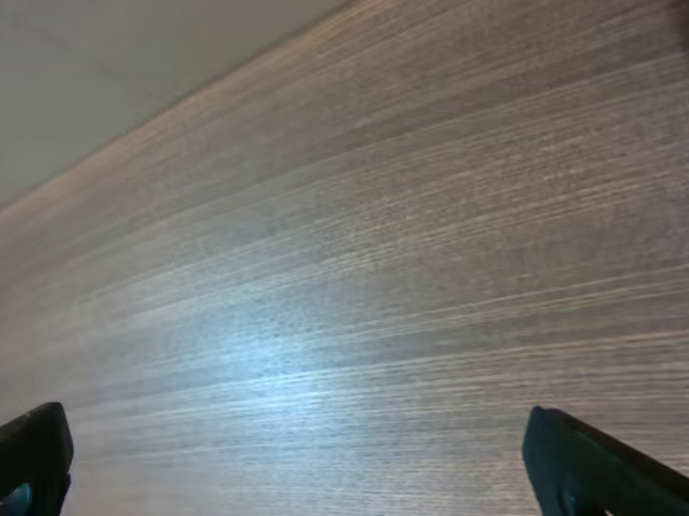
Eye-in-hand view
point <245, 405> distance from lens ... 31cm
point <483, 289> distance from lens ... 25cm
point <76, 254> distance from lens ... 42cm
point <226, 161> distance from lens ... 35cm
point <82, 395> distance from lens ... 39cm
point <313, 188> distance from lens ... 31cm
